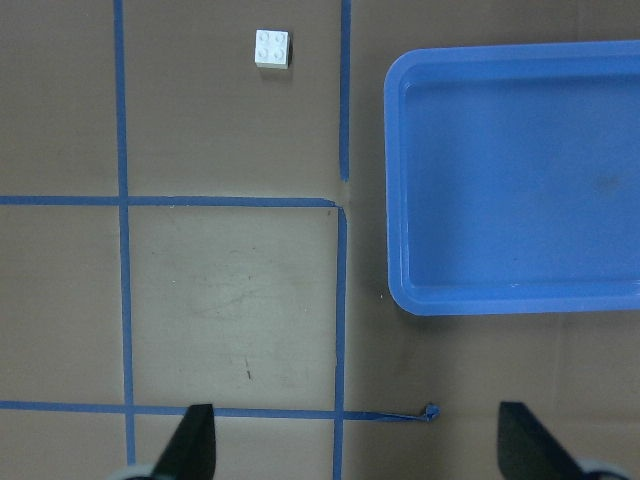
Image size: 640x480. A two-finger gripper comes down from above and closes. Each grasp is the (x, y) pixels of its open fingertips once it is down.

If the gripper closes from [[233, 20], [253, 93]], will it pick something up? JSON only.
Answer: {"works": false, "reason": "misses"}

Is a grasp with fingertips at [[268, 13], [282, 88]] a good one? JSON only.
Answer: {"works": true}

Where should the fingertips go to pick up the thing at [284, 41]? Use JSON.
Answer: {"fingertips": [[246, 49], [299, 52]]}

